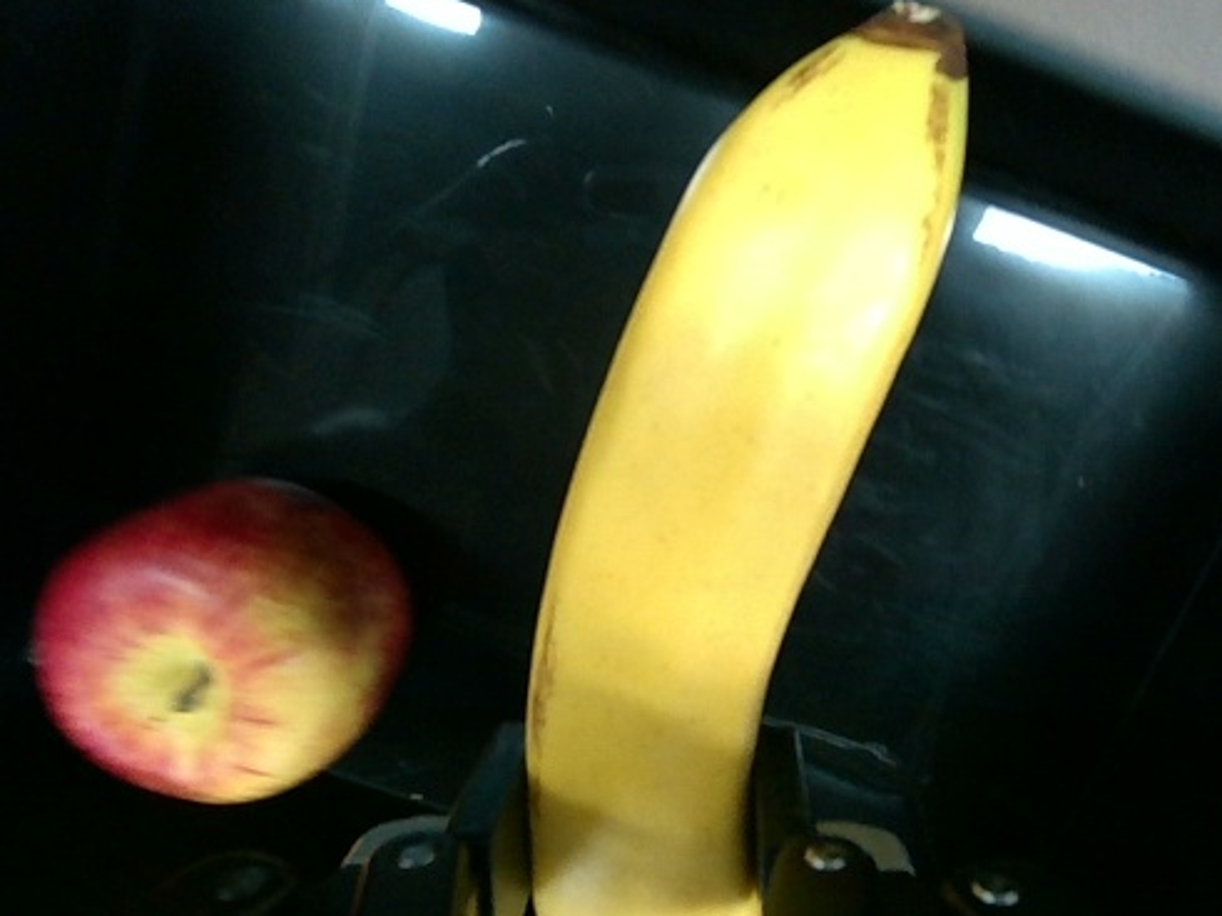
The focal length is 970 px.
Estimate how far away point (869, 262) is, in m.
0.11
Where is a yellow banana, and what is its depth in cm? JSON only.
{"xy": [732, 491], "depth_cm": 11.8}
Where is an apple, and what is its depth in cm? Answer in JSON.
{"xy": [220, 635], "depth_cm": 20.0}
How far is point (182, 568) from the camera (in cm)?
20.0
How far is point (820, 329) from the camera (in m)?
0.11
